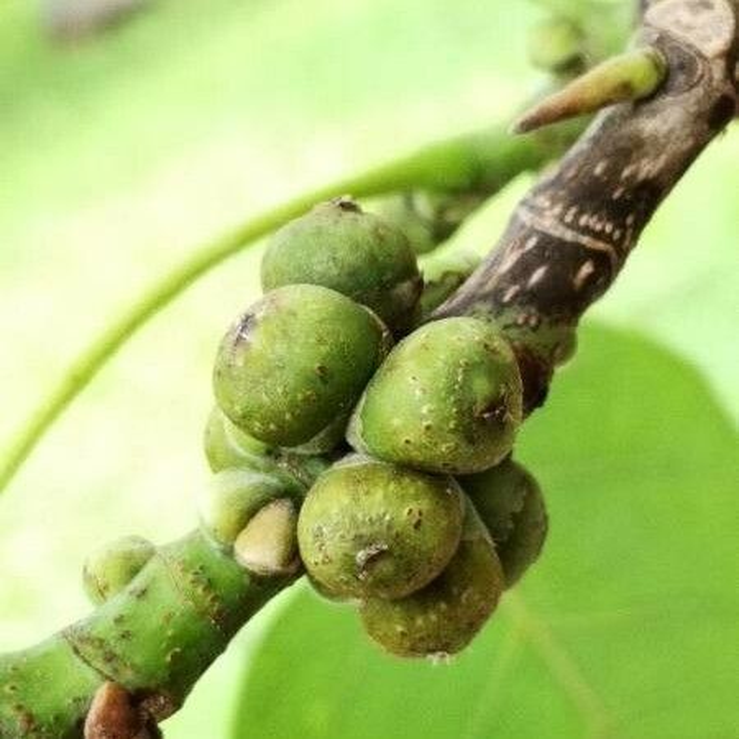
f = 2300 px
I wonder if point [716, 32] is further away from the camera than the cluster of figs. Reply YES or NO. YES
How much is the distance from the unripe fig @ [298, 363] to point [565, 327]? Round it. 1 inch
Checking: how far is the unripe fig @ [298, 363] from my camera right now? Round it. 5 inches
Please estimate how far the cluster of figs @ [371, 437] lies from point [716, 32]. Round it. 2 inches
From this vantage point, how far off is point [266, 393]? Round it. 5 inches
